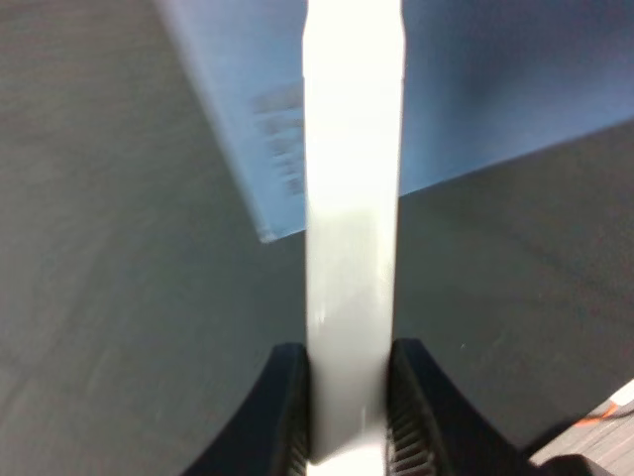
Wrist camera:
Input: Is it more than 40 cm from the camera to pixel (491, 176)?
Output: no
Input: For this image, is pixel (124, 68) less than 9 cm away from the camera?
Output: no
Input: Say the depth of pixel (306, 369). Use cm.
Output: 10.6 cm
Input: Camera-to-pixel (418, 71) range in cm?
Output: 20.2 cm
Input: Pixel (578, 111) is how far from the camera in cm?
Output: 21.5 cm
Input: How far into the scene is pixel (103, 432), counting from the camera in cm?
Output: 29.2 cm
